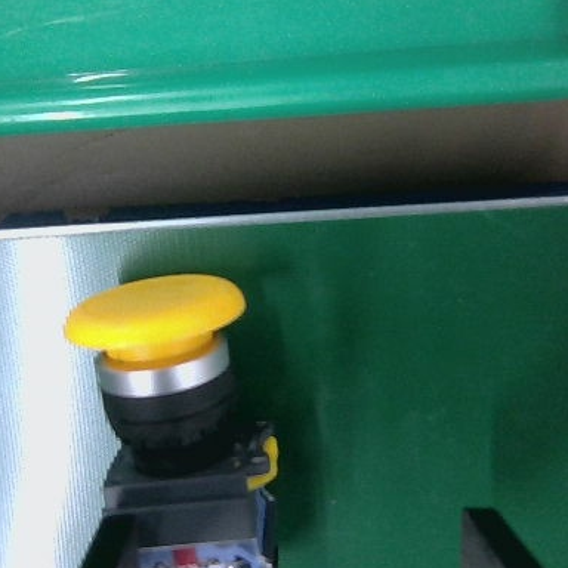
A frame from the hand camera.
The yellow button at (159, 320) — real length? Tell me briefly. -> 0.040 metres, roughly.
